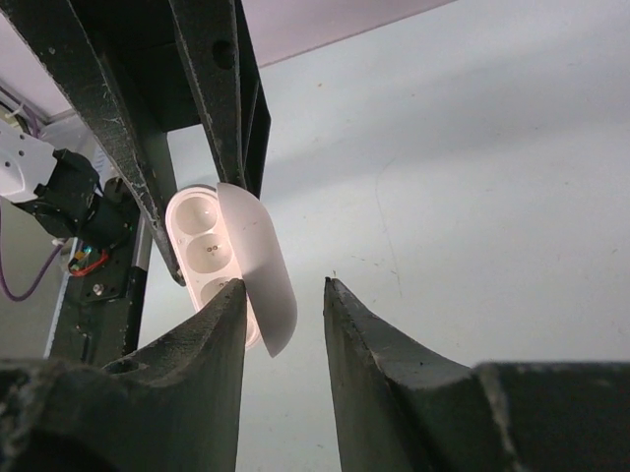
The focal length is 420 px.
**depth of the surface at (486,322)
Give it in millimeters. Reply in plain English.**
Its depth is about 382 mm.

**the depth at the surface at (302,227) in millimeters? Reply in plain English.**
Approximately 487 mm.

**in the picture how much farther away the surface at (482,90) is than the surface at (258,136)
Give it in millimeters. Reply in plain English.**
299 mm, approximately.

